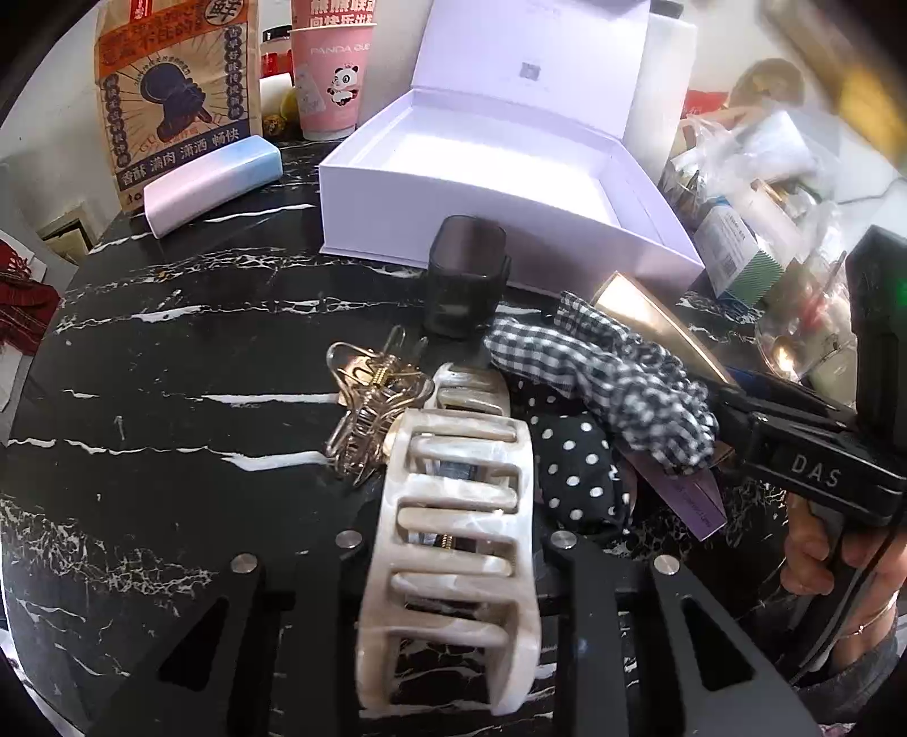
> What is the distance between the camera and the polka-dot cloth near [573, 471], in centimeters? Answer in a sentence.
In this image, the depth of the polka-dot cloth near [573, 471] is roughly 10.0 cm.
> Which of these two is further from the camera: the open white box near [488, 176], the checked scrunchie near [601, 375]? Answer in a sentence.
Checking the open white box near [488, 176] against the checked scrunchie near [601, 375], the farther from the camera turns out to be the open white box.
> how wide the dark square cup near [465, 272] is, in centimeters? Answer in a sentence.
The real-world width of the dark square cup near [465, 272] is close to 3.4 cm.
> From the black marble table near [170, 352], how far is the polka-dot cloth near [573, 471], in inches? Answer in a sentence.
Taking depth into account, the black marble table near [170, 352] and the polka-dot cloth near [573, 471] are 7.8 in apart.
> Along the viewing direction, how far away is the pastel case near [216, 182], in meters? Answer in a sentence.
In camera coordinates, the pastel case near [216, 182] has a depth of 0.185 m.
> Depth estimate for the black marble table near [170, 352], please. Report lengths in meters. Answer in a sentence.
In camera coordinates, the black marble table near [170, 352] has a depth of 0.141 m.
